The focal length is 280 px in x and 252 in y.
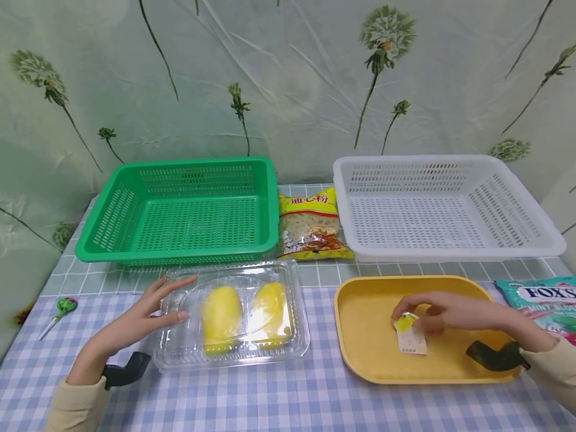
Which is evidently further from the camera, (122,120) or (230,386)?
(122,120)

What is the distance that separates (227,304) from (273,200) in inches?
8.74

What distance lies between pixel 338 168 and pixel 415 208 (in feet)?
0.696

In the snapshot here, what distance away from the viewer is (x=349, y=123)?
1.986 ft

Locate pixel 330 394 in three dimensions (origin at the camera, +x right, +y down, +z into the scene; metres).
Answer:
(0.063, 0.294, 0.422)

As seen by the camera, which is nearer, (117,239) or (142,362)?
(142,362)

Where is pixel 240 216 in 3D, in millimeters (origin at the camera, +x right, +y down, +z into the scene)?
(-108, 2, 635)

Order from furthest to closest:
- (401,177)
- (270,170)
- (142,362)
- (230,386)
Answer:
(401,177) > (270,170) > (230,386) > (142,362)

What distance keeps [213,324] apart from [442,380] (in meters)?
0.355

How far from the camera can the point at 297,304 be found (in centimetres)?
46.1

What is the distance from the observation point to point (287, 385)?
42.5 centimetres

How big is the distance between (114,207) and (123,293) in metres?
0.193

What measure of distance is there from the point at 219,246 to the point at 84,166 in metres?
0.401

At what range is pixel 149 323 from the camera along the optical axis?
0.366m

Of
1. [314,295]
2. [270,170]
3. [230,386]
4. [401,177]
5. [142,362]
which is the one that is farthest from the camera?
[401,177]

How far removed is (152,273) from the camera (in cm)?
54.4

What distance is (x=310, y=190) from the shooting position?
0.692 metres

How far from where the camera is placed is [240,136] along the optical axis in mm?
618

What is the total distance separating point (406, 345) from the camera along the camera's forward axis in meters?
0.454

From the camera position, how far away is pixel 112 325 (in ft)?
1.163

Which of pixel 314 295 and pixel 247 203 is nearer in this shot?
pixel 314 295

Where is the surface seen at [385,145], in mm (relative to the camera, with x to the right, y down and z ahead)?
(215, -174, 636)

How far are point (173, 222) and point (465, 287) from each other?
57.5 centimetres
